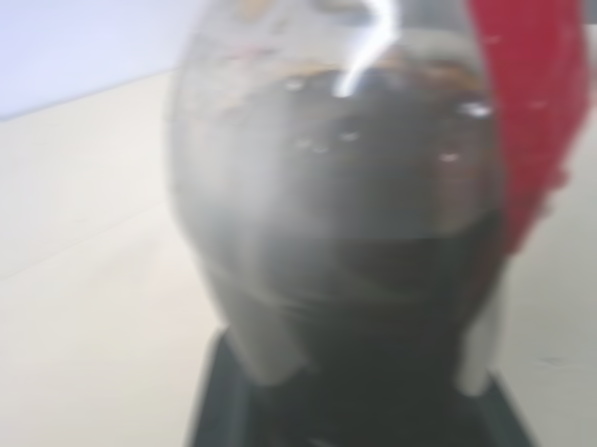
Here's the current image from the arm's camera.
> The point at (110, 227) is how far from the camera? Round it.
0.23 m, roughly.
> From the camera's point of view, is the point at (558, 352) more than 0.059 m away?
yes
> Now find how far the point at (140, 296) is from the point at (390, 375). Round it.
I get 0.14 m.
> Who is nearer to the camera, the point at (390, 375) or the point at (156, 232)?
The point at (390, 375) is closer.
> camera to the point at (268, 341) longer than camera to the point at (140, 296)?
no
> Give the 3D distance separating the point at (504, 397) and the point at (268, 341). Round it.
Looks like 0.05 m.
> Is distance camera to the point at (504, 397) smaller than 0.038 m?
no
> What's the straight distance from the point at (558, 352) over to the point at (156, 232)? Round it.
Around 0.20 m, point to point.
